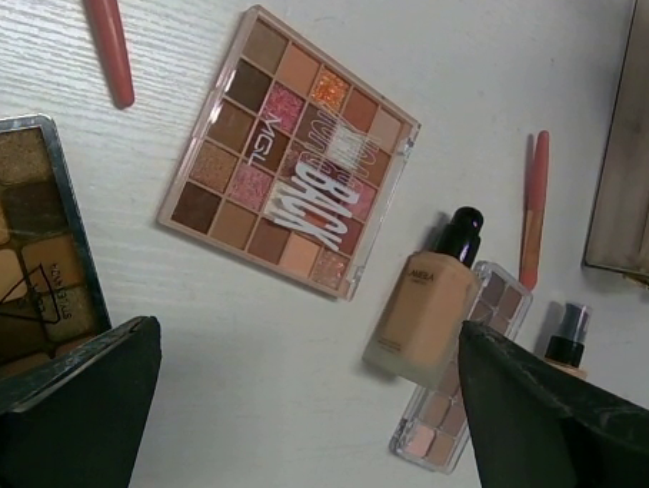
- Sweeping the brown eyeshadow palette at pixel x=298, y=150 away from the small beige bottle at pixel x=415, y=339 means moving it which way in the image, right or left?
- left
- To describe the brown eyeshadow palette compared to the black cap at pixel x=459, y=241 in real life, which word is accurate, smaller or bigger?
- bigger
- If this photo were rotated 90 degrees counterclockwise, would the black cap at pixel x=459, y=241 end up nearer the top or bottom?
- top
- Suppose the brown eyeshadow palette gets towed away from the small beige bottle at pixel x=415, y=339. Which side of the brown eyeshadow palette is at the front, right or left?
- left
- Would someone be mistaken to describe the small beige bottle at pixel x=415, y=339 as smaller than the black cap at pixel x=459, y=241?
- yes
